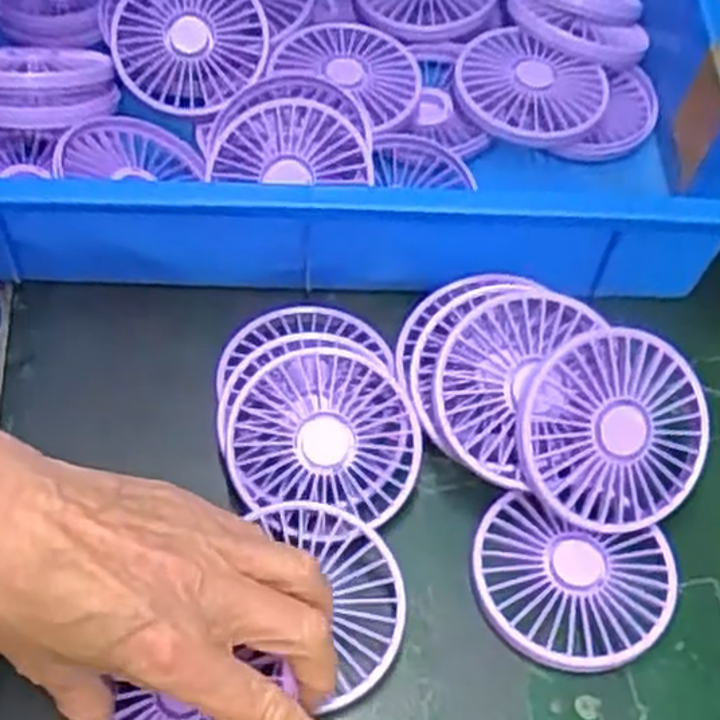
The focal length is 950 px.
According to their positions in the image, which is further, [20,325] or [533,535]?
[20,325]

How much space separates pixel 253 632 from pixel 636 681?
0.175 metres

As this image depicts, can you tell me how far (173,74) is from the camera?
550 millimetres

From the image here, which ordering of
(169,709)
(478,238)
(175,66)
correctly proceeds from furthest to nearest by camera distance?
(175,66)
(478,238)
(169,709)

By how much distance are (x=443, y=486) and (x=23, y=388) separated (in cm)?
21.3

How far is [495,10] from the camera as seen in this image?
1.929ft

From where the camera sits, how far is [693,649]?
1.345ft

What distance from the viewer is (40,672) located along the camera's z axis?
1.066 feet

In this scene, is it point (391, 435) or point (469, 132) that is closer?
point (391, 435)

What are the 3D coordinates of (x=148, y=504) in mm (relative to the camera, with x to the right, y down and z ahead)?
(-75, 51, 332)

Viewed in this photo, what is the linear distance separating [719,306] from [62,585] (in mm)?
360

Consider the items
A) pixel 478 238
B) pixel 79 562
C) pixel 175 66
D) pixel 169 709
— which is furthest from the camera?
pixel 175 66

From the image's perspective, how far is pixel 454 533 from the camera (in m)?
0.428

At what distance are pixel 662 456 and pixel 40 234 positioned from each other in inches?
12.17

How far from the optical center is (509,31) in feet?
1.885

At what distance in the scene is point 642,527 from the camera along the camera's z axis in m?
0.422

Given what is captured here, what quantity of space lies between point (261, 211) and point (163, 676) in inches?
8.78

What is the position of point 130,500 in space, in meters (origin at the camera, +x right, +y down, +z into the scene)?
(-0.081, 0.050, 0.330)

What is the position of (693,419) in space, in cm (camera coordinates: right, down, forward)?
(14.7, 2.7, 42.7)

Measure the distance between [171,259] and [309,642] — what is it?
0.753ft

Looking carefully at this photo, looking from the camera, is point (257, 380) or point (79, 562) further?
point (257, 380)

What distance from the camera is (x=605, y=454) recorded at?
1.360ft

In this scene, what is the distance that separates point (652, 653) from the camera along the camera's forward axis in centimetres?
40.5
